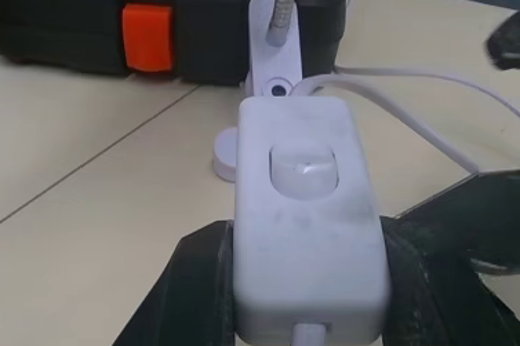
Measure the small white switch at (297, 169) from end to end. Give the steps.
True size ≈ 1.1 cm
Edges: (271, 169), (337, 169)
Size in the image = 337 - 271 = 66 px
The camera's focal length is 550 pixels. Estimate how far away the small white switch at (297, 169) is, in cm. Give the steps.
Distance from the camera = focal length * true size / size in the image = 550 * 1.1 / 66 = 9.2 cm
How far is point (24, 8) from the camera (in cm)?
34.8
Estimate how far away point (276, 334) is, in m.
0.084
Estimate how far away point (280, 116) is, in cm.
10.5
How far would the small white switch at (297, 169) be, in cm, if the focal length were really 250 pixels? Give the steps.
Distance from the camera = focal length * true size / size in the image = 250 * 1.1 / 66 = 4.2 cm
